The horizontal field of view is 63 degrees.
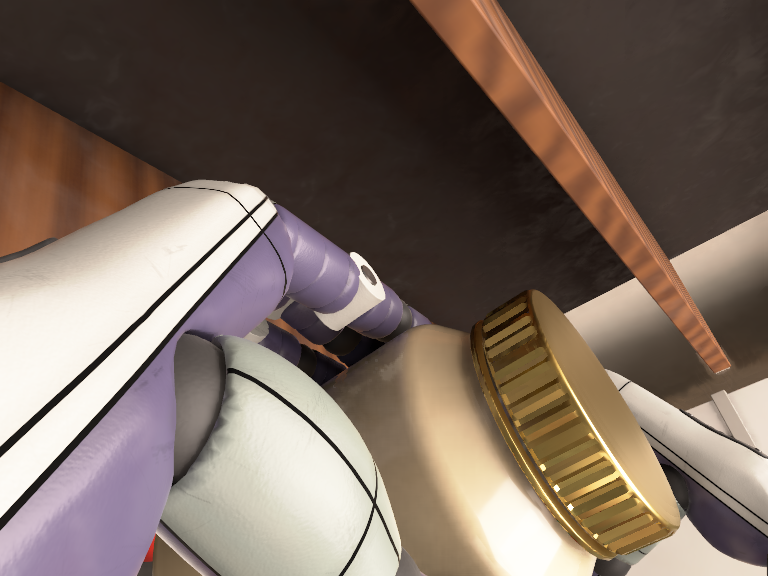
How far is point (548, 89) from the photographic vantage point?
0.49 m

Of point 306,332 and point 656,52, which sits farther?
point 656,52

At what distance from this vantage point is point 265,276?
0.11 meters

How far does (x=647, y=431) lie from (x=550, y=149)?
0.21m

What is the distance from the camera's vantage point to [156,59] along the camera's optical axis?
49.8cm

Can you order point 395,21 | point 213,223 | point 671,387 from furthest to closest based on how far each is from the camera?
1. point 671,387
2. point 395,21
3. point 213,223

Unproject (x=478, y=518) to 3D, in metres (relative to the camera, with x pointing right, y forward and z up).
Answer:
(0.020, 0.135, -0.050)

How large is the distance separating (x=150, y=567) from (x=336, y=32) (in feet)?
1.46

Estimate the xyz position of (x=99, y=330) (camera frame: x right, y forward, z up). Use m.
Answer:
(-0.032, 0.070, -0.005)

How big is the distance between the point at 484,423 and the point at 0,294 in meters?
0.11

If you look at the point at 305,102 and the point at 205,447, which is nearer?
the point at 205,447

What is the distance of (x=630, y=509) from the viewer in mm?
133

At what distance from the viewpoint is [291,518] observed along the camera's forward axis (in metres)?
0.08

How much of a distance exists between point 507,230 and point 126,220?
735mm

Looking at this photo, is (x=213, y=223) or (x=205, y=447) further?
(x=213, y=223)

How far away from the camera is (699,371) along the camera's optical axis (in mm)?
1757

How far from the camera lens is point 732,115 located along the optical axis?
0.71 meters

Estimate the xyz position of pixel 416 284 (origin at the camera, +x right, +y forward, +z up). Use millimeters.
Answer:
(45, 861, 5)

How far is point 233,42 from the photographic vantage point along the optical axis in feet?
1.64

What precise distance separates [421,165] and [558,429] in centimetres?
55.6

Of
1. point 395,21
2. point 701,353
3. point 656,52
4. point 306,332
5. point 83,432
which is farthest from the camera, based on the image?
point 701,353

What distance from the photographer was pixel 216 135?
1.882 ft

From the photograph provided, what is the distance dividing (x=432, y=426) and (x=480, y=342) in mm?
28
